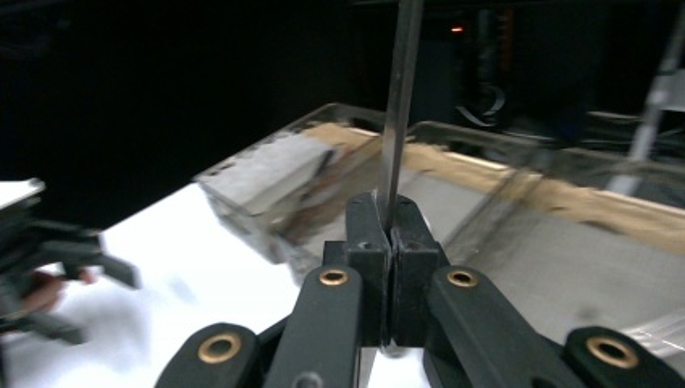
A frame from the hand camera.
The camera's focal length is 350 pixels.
How distant is the metal strip at 401,97 from pixel 205,134? Roughly is fine. Tell me briefly. Approximately 874 millimeters.
How distant is pixel 546,248 from pixel 609,288? Roughly is fine. Tell me briefly. Approximately 62 millimeters.
How distant is pixel 485,262 from pixel 128,298? Roughly is fine. Tell me briefly. Approximately 407 millimeters.
How distant is pixel 314,92 from pixel 44,60? Roughly is fine. Tell me briefly. Approximately 742 millimeters.
From where this photo was taken, how far away is pixel 485,262? Roughly is fine. Tell me briefly. I'd say 348 millimeters.
Give the depth of pixel 546,248 relative to the camera. Roughly is fine. Tell me briefly. Pixel 546,248 sits about 352 millimeters away.
Need to know the nearer one: pixel 128,298 or the metal strip at 401,97. Tell me briefly. Looks like the metal strip at 401,97.
Find which of pixel 205,134 and pixel 609,288 lies farther from the camera. Tell me briefly. It would be pixel 205,134.
